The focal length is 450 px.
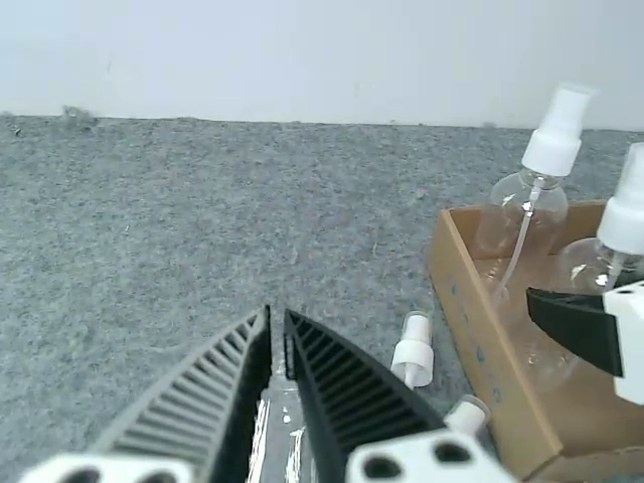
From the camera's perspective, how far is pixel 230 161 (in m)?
0.49

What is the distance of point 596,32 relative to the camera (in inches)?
20.17

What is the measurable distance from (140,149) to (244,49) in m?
0.16

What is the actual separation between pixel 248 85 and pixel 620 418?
49.1 cm

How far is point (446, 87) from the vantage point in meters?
0.56

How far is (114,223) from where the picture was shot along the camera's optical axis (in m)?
0.42

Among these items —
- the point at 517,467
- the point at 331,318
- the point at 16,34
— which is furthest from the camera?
the point at 16,34

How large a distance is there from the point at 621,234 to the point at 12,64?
0.62 meters

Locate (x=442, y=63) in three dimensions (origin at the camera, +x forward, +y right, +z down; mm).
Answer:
(541, 144, -215)

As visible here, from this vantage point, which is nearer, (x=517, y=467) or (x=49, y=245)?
(x=517, y=467)

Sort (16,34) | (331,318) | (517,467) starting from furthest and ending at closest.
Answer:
(16,34) → (331,318) → (517,467)

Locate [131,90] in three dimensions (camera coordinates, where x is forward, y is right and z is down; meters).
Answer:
(0.552, -0.229, -0.188)

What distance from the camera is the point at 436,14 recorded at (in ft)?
1.64

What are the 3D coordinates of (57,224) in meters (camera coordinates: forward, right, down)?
(0.416, -0.240, -0.019)

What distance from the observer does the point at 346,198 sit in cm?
45.6

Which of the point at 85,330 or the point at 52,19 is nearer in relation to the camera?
the point at 85,330

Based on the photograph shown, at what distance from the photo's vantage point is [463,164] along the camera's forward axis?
0.51 metres

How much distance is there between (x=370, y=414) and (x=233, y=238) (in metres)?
0.34

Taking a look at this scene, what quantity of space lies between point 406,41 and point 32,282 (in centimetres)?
45.0

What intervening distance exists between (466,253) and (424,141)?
0.24 meters

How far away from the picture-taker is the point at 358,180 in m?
0.48

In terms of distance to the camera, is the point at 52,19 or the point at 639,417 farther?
the point at 52,19

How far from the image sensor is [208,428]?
0.276 ft
